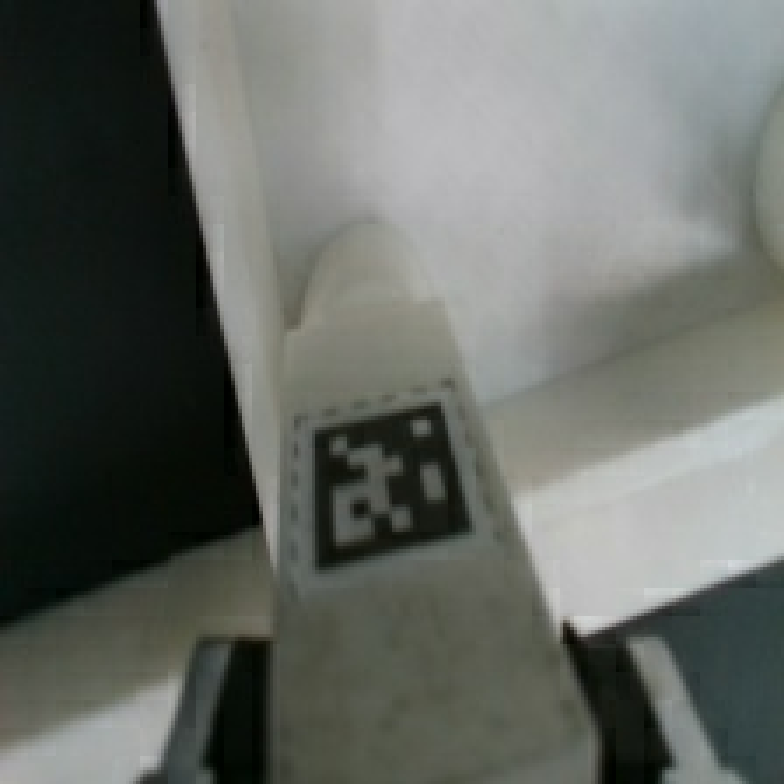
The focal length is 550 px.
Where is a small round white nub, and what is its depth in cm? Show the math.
Pixel: (369, 264)
Edges: (314, 278), (413, 257)
Apparent size = √((413 - 314)² + (278 - 257)²) = 101 px
Actual size ≈ 2.3 cm
Distance from the camera = focal length × actual size / apparent size = 550 × 2.3 / 101 = 12.5 cm
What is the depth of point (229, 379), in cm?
14.1
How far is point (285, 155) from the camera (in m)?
0.128
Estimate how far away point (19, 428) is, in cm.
14.0
